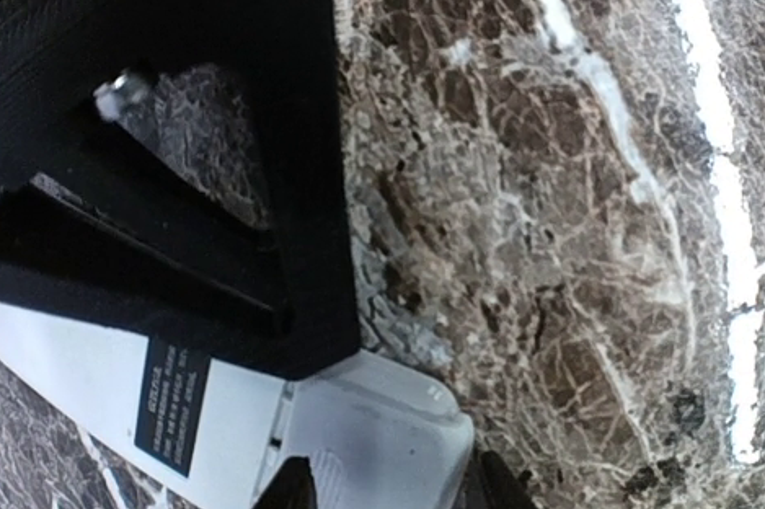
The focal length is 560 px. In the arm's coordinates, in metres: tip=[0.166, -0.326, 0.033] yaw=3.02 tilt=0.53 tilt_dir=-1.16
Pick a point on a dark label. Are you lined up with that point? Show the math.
Dark label: at (176, 371)
Going straight down, the gripper lands at: (396, 472)
Error right in the picture ~ -0.050 m
Error up in the picture ~ 0.015 m
Picture right, in the arm's axes = (cos(yaw), sin(yaw)) = (cos(3.02), sin(3.02)) = (-0.993, 0.121)
Picture up, in the arm's axes = (-sin(yaw), cos(yaw)) = (-0.121, -0.993)
Move = error right * picture right + error up * picture up = -0.050 * (-0.993, 0.121) + 0.015 * (-0.121, -0.993) = (0.048, -0.021) m
Goal = tip + move = (0.166, -0.326) + (0.048, -0.021) = (0.214, -0.347) m
Length of the move = sqrt(0.048**2 + (-0.021)**2) = 0.052 m
Lined up (within 0.02 m)? 0.052 >= 0.02, so no
